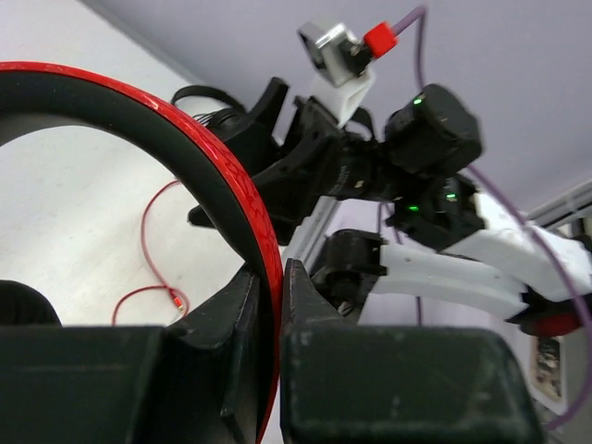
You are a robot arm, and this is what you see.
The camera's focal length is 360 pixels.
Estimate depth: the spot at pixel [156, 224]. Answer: 0.528 m.
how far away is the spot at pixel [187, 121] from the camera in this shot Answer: 0.113 m.
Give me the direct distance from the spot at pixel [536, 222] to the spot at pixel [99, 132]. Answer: 0.741 m.
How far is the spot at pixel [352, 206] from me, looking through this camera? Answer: 0.724 m.
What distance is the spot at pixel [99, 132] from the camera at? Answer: 0.558 m.
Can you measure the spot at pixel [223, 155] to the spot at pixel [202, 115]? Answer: 0.544 m.
